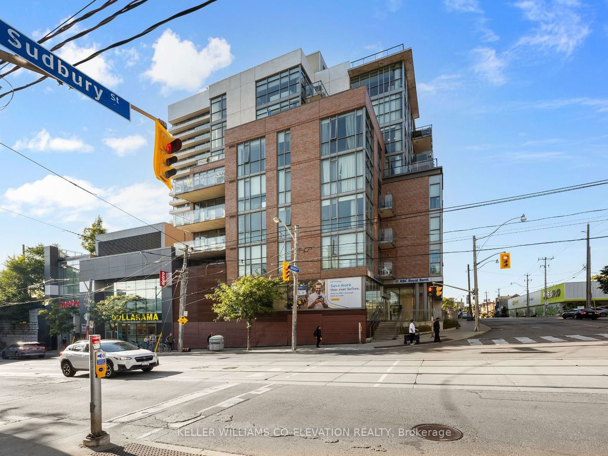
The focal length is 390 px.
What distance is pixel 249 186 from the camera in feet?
118

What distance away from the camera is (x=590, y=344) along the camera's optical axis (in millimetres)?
18124

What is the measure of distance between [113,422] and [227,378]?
5.24 m

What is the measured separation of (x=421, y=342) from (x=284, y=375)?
51.7 feet

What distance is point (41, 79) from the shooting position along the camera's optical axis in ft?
20.8

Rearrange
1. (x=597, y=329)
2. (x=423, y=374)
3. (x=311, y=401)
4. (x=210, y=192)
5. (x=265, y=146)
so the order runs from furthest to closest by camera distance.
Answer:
(x=210, y=192) > (x=265, y=146) > (x=597, y=329) > (x=423, y=374) > (x=311, y=401)

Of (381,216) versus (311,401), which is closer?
(311,401)

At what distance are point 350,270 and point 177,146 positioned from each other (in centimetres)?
2440

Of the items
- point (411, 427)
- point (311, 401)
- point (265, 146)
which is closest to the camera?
point (411, 427)

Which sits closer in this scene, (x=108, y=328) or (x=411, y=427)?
(x=411, y=427)

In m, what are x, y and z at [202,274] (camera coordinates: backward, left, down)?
(-37.18, 9.51, 4.33)

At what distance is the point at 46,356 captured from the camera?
123ft

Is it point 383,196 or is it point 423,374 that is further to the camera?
point 383,196

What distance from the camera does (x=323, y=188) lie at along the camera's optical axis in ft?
106

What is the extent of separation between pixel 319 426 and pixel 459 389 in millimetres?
4195

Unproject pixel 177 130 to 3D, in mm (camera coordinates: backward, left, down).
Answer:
(-63508, 20272, -15751)

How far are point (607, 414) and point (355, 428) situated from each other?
4531mm

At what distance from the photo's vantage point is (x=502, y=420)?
6826 millimetres

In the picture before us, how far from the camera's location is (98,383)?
6.96 metres

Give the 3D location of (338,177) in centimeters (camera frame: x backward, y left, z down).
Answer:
(-3171, -283, -414)

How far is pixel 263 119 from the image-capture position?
36.0 m

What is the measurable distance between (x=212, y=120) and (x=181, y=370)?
3916 cm

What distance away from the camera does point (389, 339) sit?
30489 millimetres
